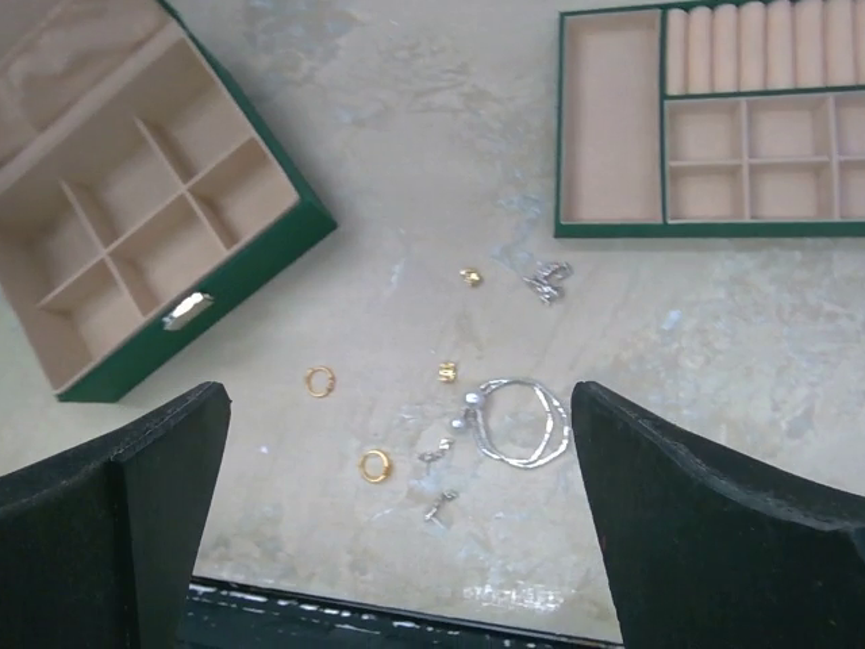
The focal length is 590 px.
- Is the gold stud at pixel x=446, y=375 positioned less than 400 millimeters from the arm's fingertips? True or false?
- True.
